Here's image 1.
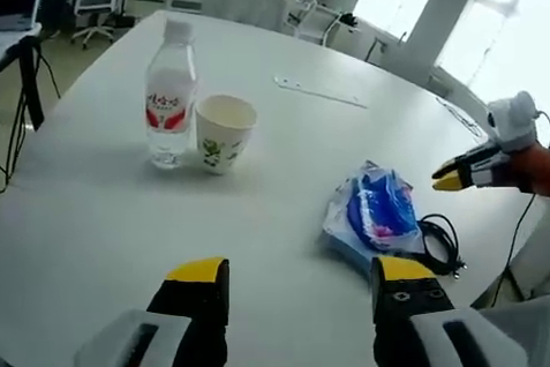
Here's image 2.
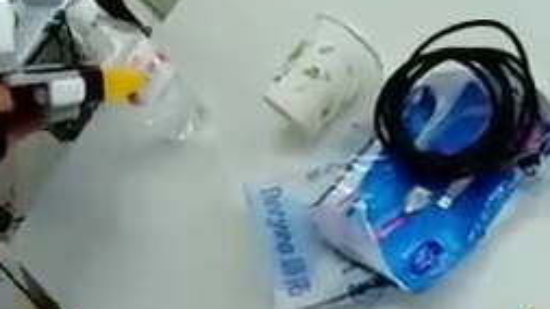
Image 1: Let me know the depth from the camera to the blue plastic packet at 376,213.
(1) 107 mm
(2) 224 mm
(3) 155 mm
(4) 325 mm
4
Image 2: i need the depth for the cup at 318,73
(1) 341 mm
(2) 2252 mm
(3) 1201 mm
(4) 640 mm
1
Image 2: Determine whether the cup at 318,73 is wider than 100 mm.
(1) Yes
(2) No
2
